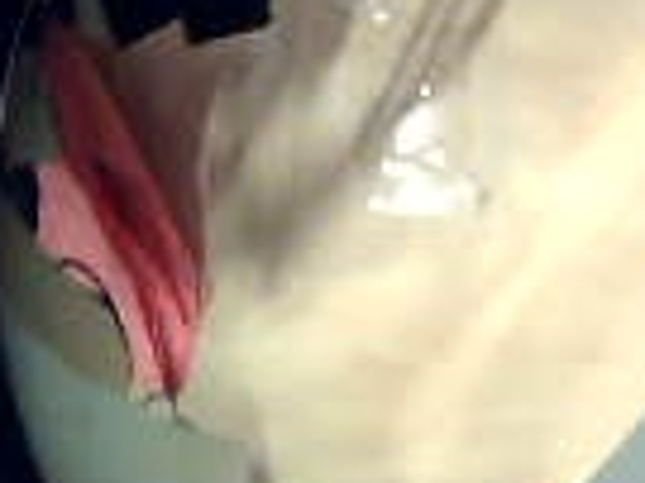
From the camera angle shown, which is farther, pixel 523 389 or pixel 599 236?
pixel 523 389

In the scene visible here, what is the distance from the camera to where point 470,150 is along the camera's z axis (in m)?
0.145

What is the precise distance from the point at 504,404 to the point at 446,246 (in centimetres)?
14.5

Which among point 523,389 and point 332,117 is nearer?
point 332,117

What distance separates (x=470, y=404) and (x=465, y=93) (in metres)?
0.203

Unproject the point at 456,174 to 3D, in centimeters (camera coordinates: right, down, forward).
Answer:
(5.4, -2.8, 15.2)

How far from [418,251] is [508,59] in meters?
0.095

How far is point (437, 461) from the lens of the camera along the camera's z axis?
282mm

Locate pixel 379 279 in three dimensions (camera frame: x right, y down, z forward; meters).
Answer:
(0.027, 0.018, 0.187)

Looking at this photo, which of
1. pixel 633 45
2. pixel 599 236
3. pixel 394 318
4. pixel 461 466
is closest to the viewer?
pixel 633 45

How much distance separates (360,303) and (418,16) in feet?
0.433

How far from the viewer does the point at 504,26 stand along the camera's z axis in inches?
4.61

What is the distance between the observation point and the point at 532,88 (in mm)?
125

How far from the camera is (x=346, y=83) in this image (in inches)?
5.66

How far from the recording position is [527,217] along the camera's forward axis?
0.511ft

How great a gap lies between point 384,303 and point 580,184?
0.380 ft

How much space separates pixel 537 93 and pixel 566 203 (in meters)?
0.058

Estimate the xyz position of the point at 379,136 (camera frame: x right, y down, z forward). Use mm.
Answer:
(20, -41, 151)

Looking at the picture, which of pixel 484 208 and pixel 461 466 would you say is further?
pixel 461 466

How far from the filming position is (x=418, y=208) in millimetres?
164

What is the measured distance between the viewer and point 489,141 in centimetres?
14.1

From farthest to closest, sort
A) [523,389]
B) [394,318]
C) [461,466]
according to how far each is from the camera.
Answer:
[461,466] > [523,389] > [394,318]

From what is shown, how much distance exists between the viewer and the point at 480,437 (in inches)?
10.28
